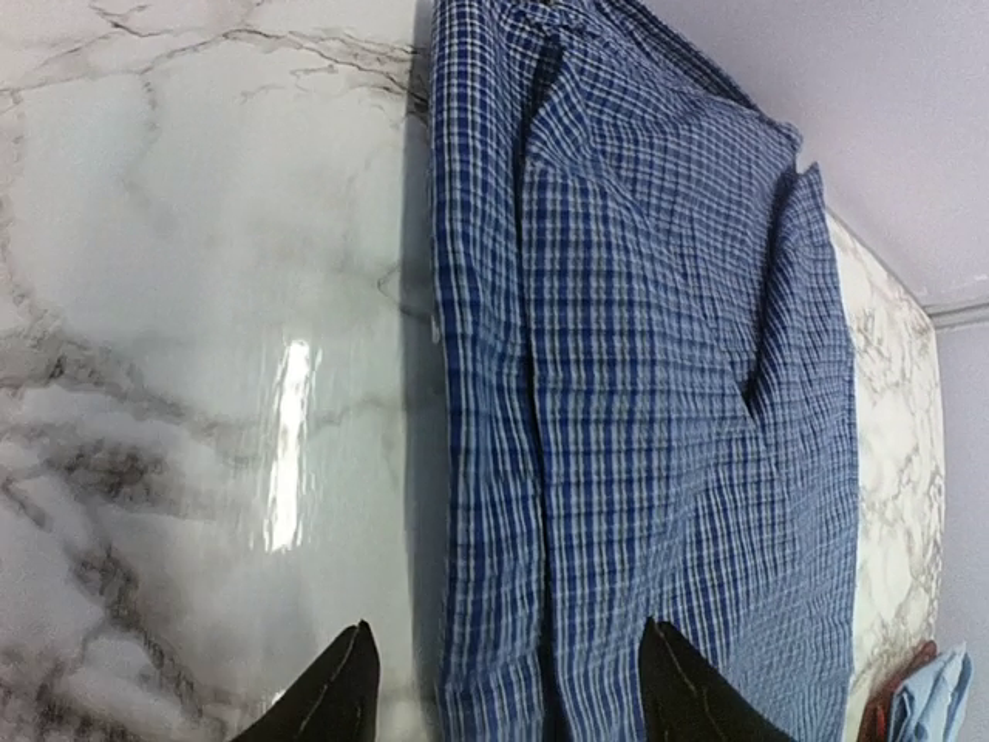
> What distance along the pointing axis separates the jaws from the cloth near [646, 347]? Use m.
Still 0.091 metres.
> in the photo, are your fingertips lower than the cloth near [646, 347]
Yes.
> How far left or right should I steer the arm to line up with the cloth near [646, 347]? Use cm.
Estimate: 4.5 centimetres to the right.
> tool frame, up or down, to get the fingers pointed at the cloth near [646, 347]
Move the gripper up.
